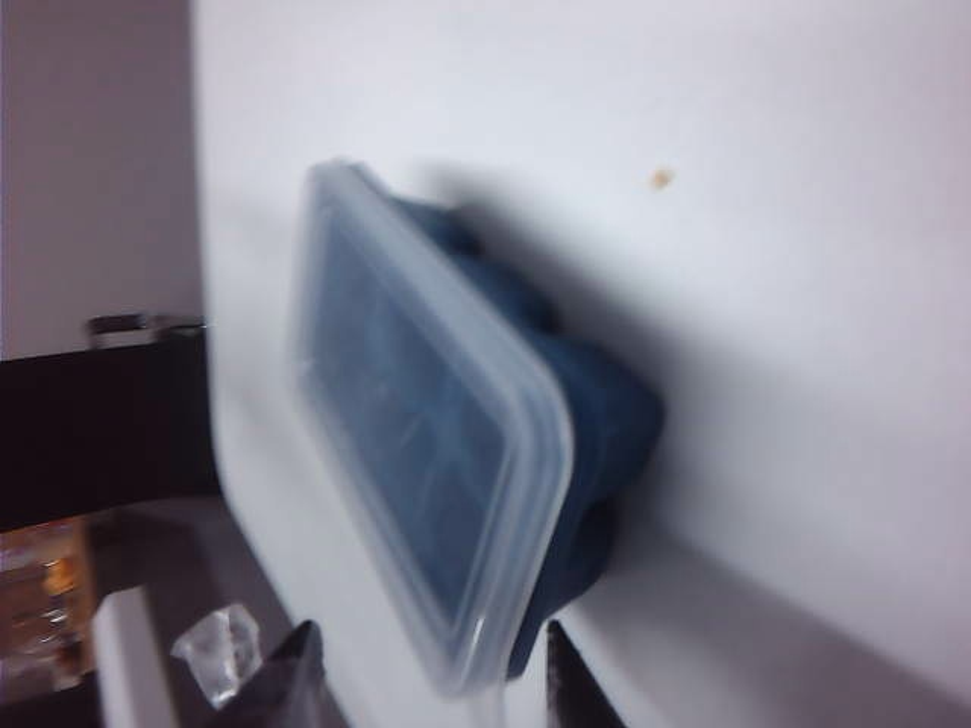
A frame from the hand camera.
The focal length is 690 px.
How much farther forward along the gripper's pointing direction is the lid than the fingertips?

approximately 5.2 cm

